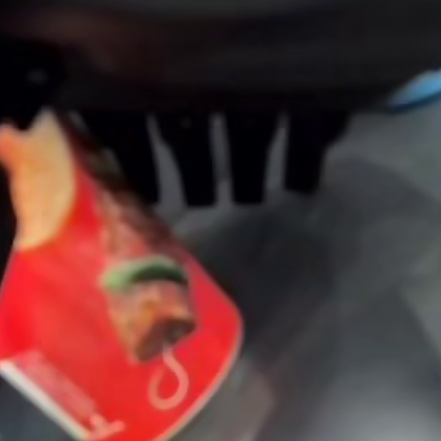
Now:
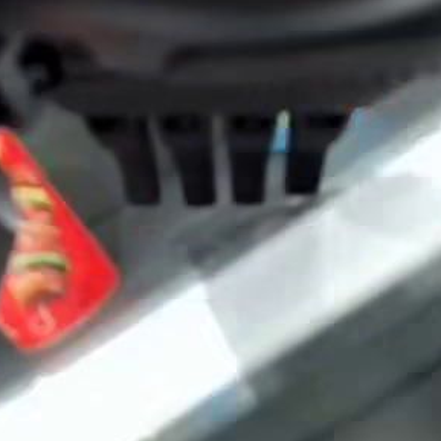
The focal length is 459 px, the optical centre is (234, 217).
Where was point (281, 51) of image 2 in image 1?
on the gripper
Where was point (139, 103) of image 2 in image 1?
on the gripper
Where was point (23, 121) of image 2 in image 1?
on the gripper
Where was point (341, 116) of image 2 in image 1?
on the gripper
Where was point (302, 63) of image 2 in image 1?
on the gripper
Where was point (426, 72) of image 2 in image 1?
on the gripper
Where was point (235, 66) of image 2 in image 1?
on the gripper
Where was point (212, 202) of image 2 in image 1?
on the gripper
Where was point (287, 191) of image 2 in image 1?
on the gripper
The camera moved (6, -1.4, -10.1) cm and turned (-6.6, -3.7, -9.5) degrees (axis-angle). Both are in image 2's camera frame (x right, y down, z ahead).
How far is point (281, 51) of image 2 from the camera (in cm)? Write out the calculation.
Same point in image 1: it moves with the camera, so can't triangulate
Depth by eye ≈ 5.7 cm
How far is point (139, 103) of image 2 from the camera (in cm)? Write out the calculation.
Same point in image 1: it moves with the camera, so can't triangulate
Depth by eye ≈ 7.2 cm
